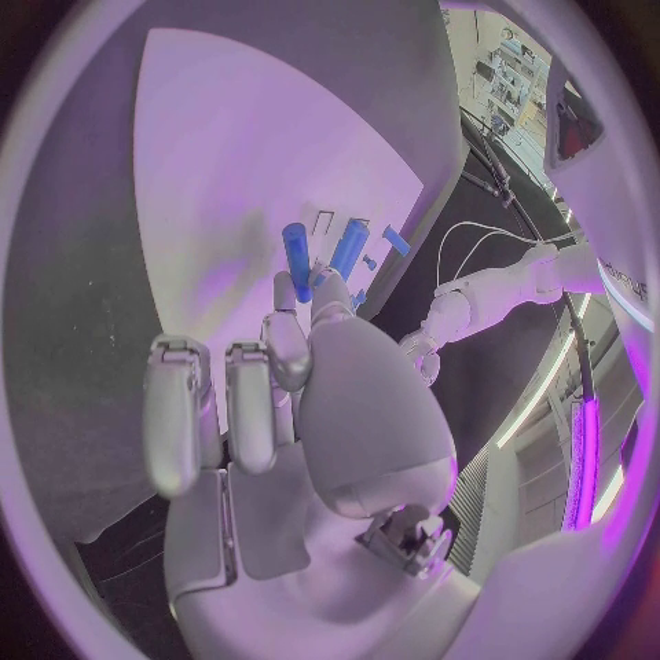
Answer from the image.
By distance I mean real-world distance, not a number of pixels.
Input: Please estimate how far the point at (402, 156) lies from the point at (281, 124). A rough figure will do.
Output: Somewhere around 17 centimetres.
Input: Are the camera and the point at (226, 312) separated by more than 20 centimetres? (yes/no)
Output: no
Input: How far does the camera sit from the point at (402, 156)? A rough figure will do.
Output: It's 17 centimetres away.
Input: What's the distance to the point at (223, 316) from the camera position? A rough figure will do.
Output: Depth: 14 centimetres.
